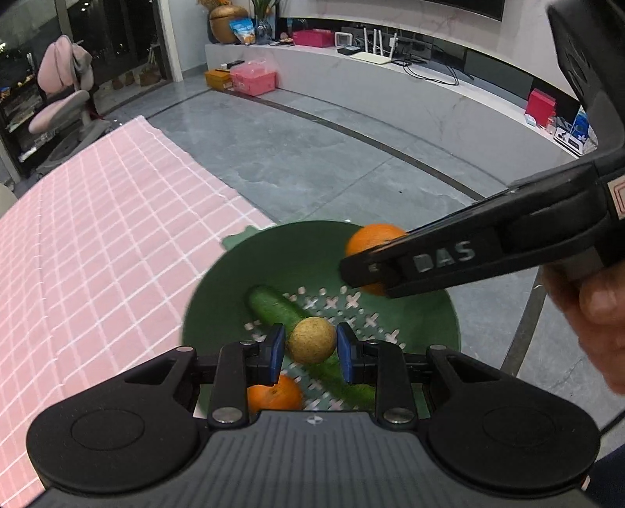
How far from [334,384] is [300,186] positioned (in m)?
0.92

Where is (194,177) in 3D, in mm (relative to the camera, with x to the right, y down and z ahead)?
(-195, -135, 435)

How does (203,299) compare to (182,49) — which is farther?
(182,49)

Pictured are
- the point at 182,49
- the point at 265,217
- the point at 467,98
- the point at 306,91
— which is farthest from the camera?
the point at 182,49

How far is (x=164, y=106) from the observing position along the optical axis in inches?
68.66

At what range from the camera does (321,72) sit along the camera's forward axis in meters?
1.42

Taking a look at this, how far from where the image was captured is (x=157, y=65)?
231.5 centimetres

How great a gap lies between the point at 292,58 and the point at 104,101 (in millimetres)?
2406

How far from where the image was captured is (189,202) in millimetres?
397

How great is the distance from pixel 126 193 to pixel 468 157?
4.330 ft

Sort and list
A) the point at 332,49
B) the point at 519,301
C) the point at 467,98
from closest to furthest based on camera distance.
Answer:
the point at 519,301
the point at 467,98
the point at 332,49

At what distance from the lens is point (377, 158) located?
1.16m

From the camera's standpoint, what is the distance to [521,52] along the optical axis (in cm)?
78.8

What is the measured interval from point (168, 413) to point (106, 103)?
3.49 m

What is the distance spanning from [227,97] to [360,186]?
4.317 feet

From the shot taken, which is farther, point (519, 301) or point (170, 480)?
point (519, 301)

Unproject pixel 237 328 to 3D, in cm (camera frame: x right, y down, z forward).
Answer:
(-6.9, 6.2, 25.3)

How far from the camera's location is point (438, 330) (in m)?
0.21

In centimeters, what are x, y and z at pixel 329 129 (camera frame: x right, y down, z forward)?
(7.7, -64.3, 133.2)

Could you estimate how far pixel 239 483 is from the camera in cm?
3.9

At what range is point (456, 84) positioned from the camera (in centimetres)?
106.0

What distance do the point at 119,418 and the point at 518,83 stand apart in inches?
67.45

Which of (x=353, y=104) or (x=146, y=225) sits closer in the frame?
(x=146, y=225)
